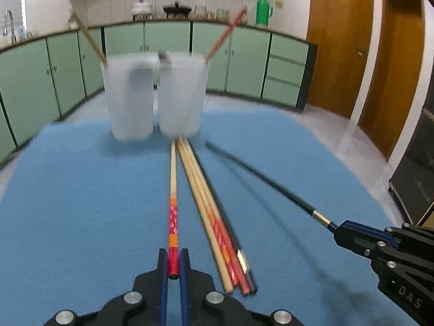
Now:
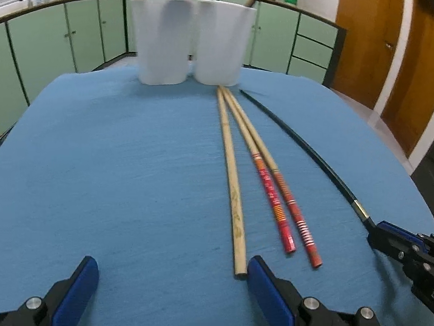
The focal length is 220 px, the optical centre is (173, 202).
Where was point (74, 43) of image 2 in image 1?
[56, 79]
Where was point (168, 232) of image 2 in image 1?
[134, 274]
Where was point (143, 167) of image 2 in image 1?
[116, 224]
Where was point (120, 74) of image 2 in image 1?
[96, 129]
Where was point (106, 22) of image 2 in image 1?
[86, 56]
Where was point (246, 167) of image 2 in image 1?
[193, 220]
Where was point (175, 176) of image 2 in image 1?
[139, 230]
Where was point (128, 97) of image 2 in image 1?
[103, 155]
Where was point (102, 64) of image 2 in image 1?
[83, 99]
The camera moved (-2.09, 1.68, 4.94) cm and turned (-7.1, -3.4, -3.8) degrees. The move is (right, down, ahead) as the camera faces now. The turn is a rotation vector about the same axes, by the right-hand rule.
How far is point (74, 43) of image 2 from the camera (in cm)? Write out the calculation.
Match in image 1: (56, 79)
Lens distortion: too large to triangulate
Estimated depth ≈ 120.1 cm
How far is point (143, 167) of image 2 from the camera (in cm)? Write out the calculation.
Match in image 1: (116, 224)
Lens distortion: small
Without the rotation = (116, 224) rotated by (7.1, 3.4, 3.8) degrees = (130, 193)
Disparity in y = 193 - 167 = 26 px
Pixels from centre = 193 - 202 = -9 px
Depth = (focal length × move down - pixels from centre × move ahead) / disparity = (220 × 1.68 - (-9) × 4.94) / 26 = (369.6 - (-44.46)) / 26 = 414.06 / 26 = 15.9 cm
